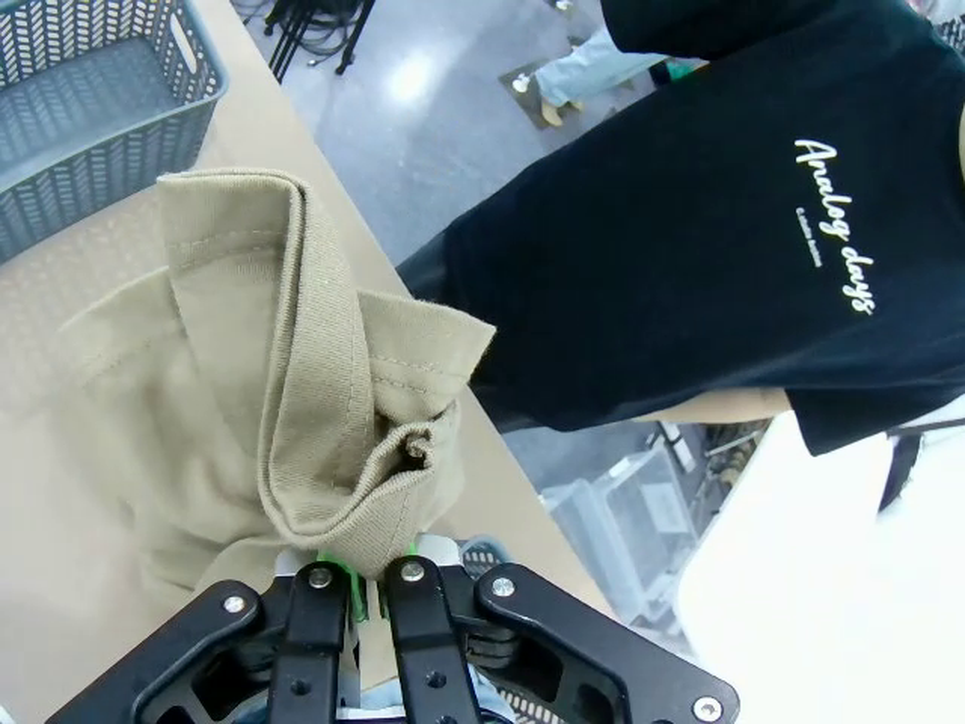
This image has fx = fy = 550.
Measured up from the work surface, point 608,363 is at 0.129 m.
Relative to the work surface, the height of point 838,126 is 0.424 m.
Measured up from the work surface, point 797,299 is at 0.340 m.
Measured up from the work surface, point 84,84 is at 0.000 m.
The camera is 0.511 m above the work surface.
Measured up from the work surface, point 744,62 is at 0.374 m.
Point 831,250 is 0.380 m above the work surface.
